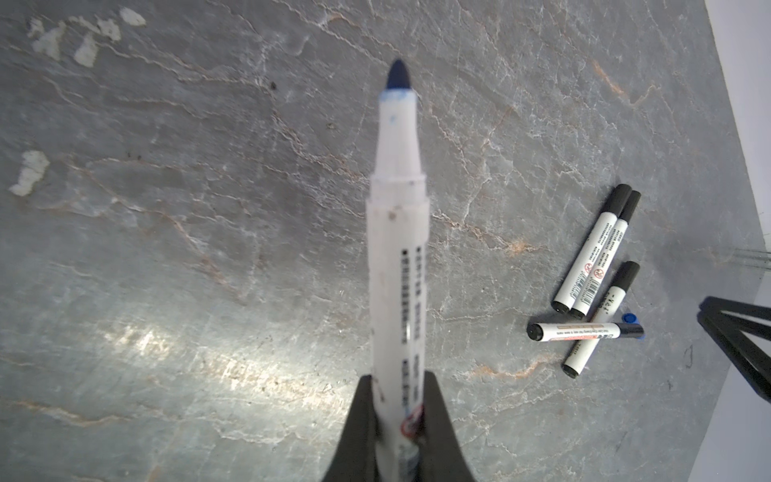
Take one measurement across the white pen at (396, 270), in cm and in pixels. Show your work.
Physical span ~ 1.2 cm
Edges: (369, 270), (425, 270)
Apparent span = 425 - 369 = 56 px
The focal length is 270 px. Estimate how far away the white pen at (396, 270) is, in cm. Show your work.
Depth = focal length * physical span / apparent span = 270 * 1.2 / 56 = 5.8 cm
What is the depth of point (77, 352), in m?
0.115
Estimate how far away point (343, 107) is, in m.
0.150
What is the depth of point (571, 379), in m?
0.285
